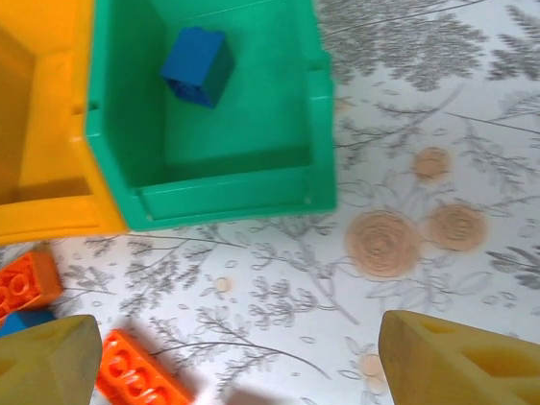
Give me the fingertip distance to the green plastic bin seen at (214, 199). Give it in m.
Distance is 0.115m.
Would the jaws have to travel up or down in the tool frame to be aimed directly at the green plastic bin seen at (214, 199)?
It's down.
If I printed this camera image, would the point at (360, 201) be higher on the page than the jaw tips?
Yes.
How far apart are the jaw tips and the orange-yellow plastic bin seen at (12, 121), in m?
roughly 0.272m
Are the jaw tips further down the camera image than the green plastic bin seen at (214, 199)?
Yes.
